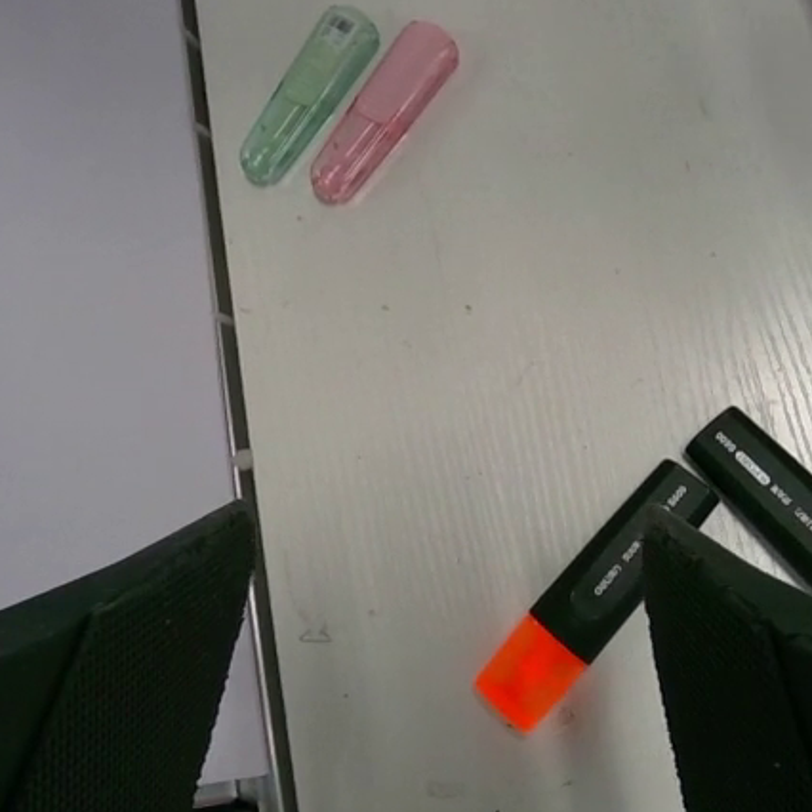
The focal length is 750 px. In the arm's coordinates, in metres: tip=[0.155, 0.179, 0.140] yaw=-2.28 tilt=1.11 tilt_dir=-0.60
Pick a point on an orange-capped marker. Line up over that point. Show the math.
Orange-capped marker: at (580, 612)
Going straight down, the gripper lands at: (536, 557)
Offset right in the image ≈ 0.016 m
Offset up in the image ≈ -0.019 m
Image right, in the arm's axes = (cos(yaw), sin(yaw)) = (cos(-2.28), sin(-2.28)) = (-0.651, -0.759)
Image up, in the arm's axes = (-sin(yaw), cos(yaw)) = (0.759, -0.651)
Move = offset right × image right + offset up × image up = 0.016 × (-0.651, -0.759) + (-0.019) × (0.759, -0.651) = (-0.025, 0.000) m
Goal = tip + move = (0.155, 0.179) + (-0.025, 0.000) = (0.130, 0.179) m
Length of the move = √((-0.025)² + 0.000²) = 0.025 m
Lined up before moving (within 0.02 m)? 0.025 ≥ 0.02, so no
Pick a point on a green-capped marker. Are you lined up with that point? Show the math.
Green-capped marker: at (338, 50)
Going straight down, the gripper lands at: (536, 557)
Offset right in the image ≈ -0.082 m
Offset up in the image ≈ 0.214 m
Image right, in the arm's axes = (cos(yaw), sin(yaw)) = (cos(-2.28), sin(-2.28)) = (-0.651, -0.759)
Image up, in the arm's axes = (-sin(yaw), cos(yaw)) = (0.759, -0.651)
Move = offset right × image right + offset up × image up = -0.082 × (-0.651, -0.759) + 0.214 × (0.759, -0.651) = (0.216, -0.077) m
Goal = tip + move = (0.155, 0.179) + (0.216, -0.077) = (0.371, 0.102) m
Length of the move = √(0.216² + (-0.077)²) = 0.229 m
Lined up (within 0.02 m)? 0.229 ≥ 0.02, so no
